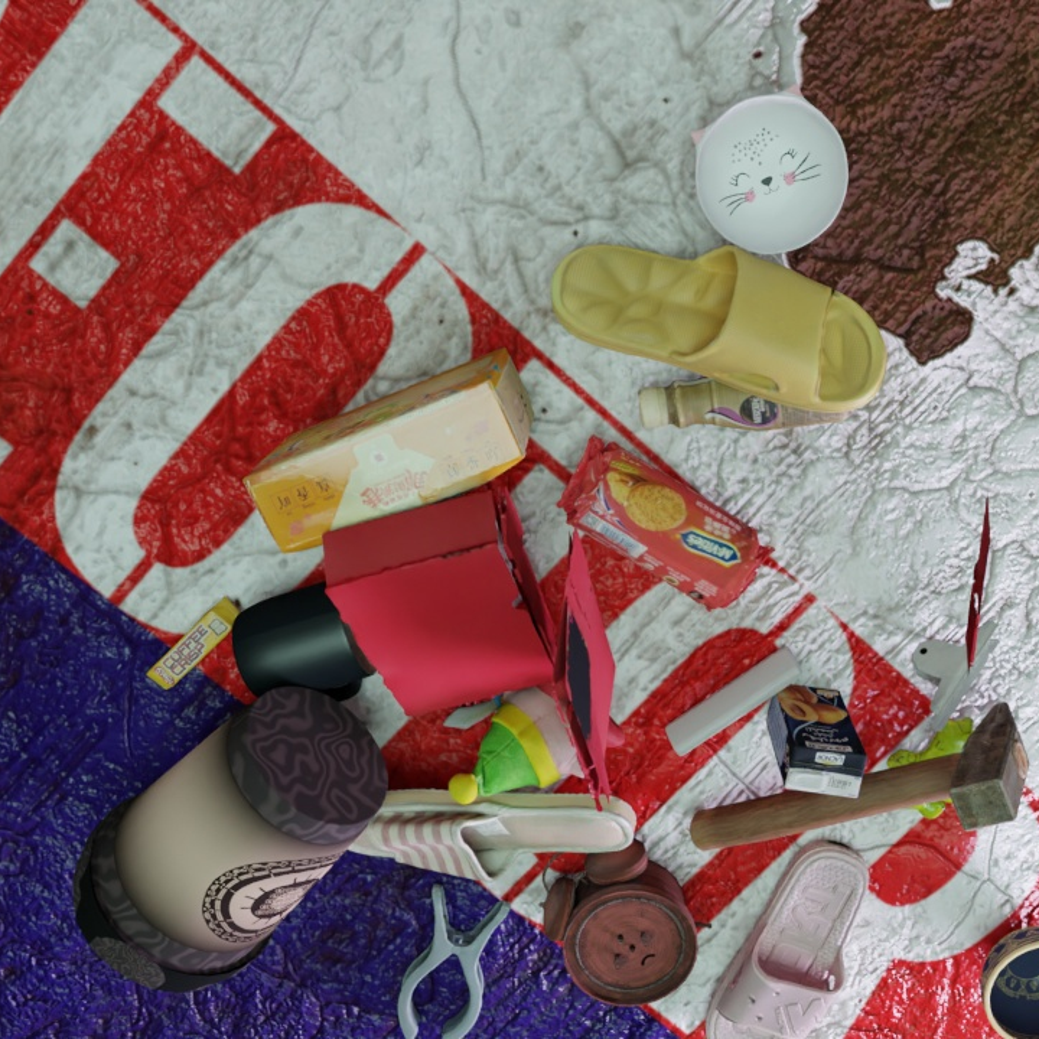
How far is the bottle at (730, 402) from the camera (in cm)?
104.9
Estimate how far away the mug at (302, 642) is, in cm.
109.5
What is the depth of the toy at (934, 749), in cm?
116.6
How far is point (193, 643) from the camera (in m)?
1.104
